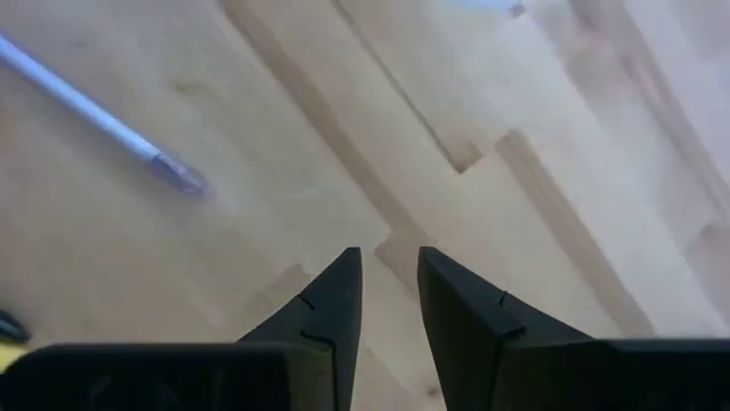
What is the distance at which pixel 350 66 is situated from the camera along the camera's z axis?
17.0cm

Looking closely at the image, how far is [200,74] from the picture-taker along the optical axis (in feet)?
0.500

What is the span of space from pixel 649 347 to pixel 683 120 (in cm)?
26.0

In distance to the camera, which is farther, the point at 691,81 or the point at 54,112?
the point at 691,81

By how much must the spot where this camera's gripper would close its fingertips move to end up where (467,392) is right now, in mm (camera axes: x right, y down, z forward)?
(10, 18, -36)

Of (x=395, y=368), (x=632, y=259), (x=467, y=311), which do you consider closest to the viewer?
(x=467, y=311)

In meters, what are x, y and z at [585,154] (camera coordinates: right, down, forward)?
(0.123, -0.029, 0.204)

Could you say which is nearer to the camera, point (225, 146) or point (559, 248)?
point (225, 146)

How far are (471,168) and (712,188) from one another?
16.9cm

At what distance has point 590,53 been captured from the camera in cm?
20.6

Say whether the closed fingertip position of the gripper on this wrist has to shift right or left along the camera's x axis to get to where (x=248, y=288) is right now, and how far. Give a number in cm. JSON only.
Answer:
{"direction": "left", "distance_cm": 6.0}

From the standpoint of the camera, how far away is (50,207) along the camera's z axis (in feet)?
0.445

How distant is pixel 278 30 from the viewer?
0.161m

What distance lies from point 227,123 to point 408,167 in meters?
0.083

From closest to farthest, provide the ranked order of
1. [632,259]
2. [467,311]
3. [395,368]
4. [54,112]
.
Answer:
[467,311], [54,112], [395,368], [632,259]

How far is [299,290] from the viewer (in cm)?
16.2

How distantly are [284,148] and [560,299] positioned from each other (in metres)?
0.163

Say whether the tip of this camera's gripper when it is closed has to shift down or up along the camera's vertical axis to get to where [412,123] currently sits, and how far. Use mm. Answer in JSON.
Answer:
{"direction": "up", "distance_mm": 58}

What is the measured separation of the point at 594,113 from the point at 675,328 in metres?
0.137

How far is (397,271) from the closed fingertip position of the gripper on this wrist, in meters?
0.066

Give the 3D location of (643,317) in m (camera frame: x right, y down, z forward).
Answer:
(0.162, 0.064, 0.212)

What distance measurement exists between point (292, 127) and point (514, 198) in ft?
0.386

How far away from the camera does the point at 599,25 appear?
0.681ft

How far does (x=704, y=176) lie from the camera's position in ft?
0.744

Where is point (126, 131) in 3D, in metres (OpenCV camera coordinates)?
(-0.094, -0.029, 0.144)

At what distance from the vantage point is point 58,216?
0.447 feet

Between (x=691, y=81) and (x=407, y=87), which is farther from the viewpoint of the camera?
(x=691, y=81)
